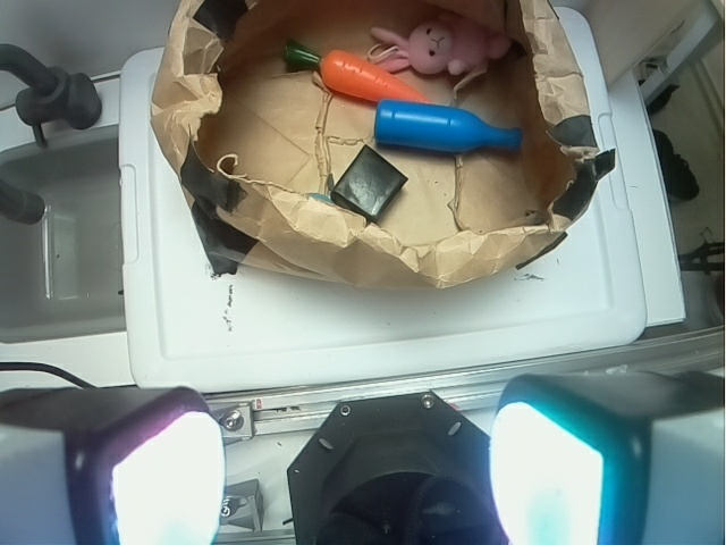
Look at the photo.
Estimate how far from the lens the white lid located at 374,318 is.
~287 millimeters
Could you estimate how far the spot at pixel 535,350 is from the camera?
~284 millimeters
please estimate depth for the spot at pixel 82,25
~279 millimeters
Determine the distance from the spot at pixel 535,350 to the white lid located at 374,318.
~127 millimeters
